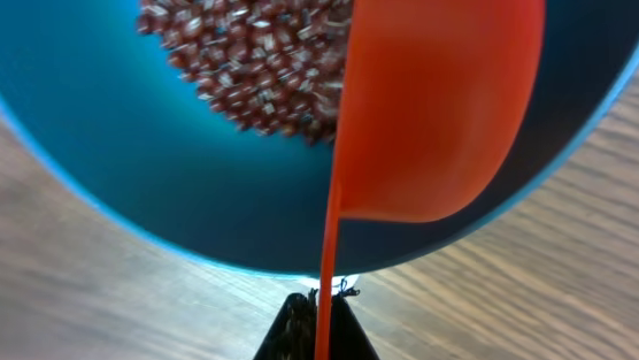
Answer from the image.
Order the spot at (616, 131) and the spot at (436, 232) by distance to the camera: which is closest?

It looks like the spot at (436, 232) is nearer.

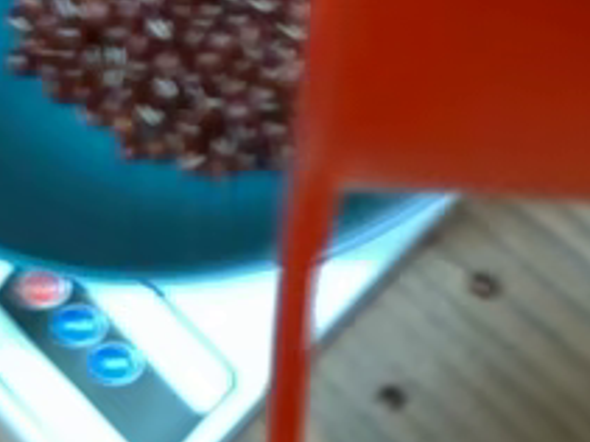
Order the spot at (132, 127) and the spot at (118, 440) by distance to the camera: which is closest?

It looks like the spot at (132, 127) is nearer.

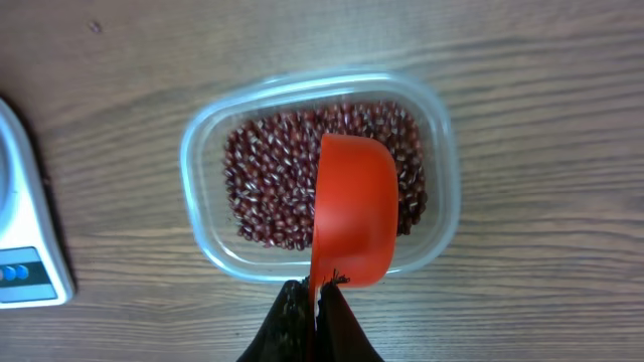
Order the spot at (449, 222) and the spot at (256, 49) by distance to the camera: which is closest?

It looks like the spot at (449, 222) is nearer.

